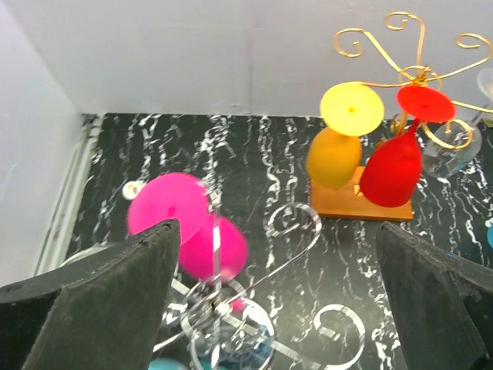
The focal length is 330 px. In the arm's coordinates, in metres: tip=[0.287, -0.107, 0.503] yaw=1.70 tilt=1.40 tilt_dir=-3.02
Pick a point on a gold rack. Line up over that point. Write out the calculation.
Gold rack: at (420, 73)
Spot straight below the gripper: (253, 340)
Error right in the picture ~ 0.199 m
Error up in the picture ~ 0.292 m
Picture right, in the arm's axes = (cos(yaw), sin(yaw)) = (cos(1.70), sin(1.70)) = (-0.129, 0.992)
Picture up, in the arm's axes = (-sin(yaw), cos(yaw)) = (-0.992, -0.129)
Move = error right * picture right + error up * picture up = 0.199 * (-0.129, 0.992) + 0.292 * (-0.992, -0.129) = (-0.315, 0.160) m
Goal = tip + move = (0.287, -0.107) + (-0.315, 0.160) = (-0.028, 0.053) m
Distance to move = sqrt((-0.315)**2 + 0.160**2) = 0.353 m
Lined up to begin with (within 0.02 m)? 0.353 >= 0.02, so no
